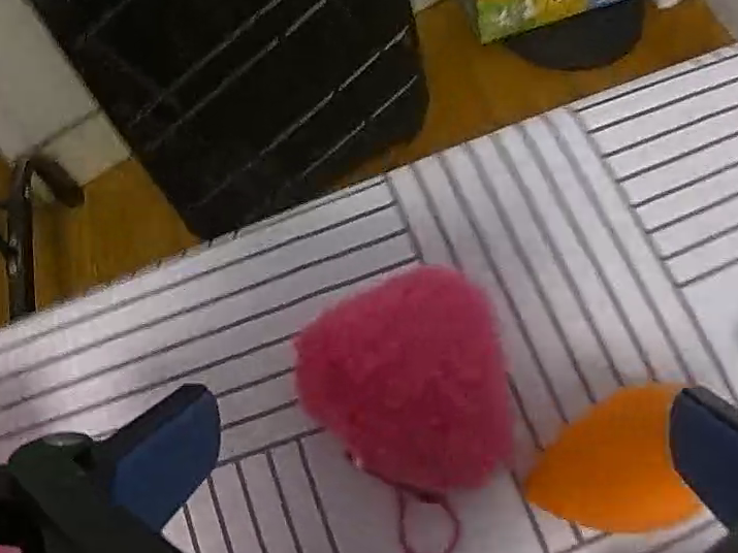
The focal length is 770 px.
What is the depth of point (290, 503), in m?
0.216
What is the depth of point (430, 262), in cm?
25.2
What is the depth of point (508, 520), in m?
0.209
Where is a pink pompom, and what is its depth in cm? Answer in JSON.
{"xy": [399, 368], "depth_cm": 19.7}
